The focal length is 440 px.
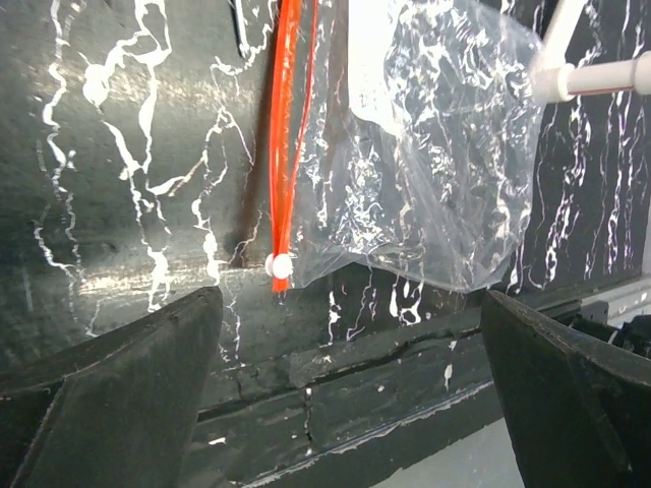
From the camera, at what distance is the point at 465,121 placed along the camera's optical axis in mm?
403

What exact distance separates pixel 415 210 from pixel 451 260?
0.062m

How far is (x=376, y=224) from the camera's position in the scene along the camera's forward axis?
1.179 feet

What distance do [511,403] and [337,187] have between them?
0.231m

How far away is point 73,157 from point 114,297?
0.271 feet

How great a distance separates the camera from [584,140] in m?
0.520

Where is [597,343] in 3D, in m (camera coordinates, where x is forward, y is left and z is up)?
(0.091, -0.060, -0.022)

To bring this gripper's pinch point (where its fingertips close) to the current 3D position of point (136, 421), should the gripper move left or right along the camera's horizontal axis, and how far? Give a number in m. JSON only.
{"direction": "left", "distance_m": 0.049}

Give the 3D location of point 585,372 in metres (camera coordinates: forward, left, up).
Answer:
(0.080, -0.050, -0.025)

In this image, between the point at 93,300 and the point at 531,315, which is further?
the point at 93,300

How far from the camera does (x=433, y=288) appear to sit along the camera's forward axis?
41.7 cm

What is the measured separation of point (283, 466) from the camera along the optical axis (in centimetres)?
35.2

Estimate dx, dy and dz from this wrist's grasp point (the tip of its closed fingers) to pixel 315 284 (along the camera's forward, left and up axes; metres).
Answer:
(0.194, 0.015, -0.012)

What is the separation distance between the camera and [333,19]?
0.286 m

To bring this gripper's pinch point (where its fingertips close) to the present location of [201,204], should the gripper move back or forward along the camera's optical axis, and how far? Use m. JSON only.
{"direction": "forward", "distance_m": 0.138}

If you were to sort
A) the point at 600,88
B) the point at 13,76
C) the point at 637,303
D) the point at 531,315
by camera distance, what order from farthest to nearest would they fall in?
the point at 637,303 → the point at 600,88 → the point at 13,76 → the point at 531,315

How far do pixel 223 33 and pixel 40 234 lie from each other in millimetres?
158

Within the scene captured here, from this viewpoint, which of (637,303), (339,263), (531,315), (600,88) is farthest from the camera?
(637,303)

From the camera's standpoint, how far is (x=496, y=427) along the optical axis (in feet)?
1.659

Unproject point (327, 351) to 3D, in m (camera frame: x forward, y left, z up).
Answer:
(0.362, -0.002, -0.088)

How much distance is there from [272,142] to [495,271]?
0.285m

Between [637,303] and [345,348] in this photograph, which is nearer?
[345,348]

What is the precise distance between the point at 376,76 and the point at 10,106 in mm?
210

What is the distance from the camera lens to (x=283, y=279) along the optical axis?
11.02 inches

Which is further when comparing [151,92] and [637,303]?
[637,303]

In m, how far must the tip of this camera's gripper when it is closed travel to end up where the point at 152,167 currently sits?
0.175

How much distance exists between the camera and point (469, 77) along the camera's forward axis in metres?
0.398
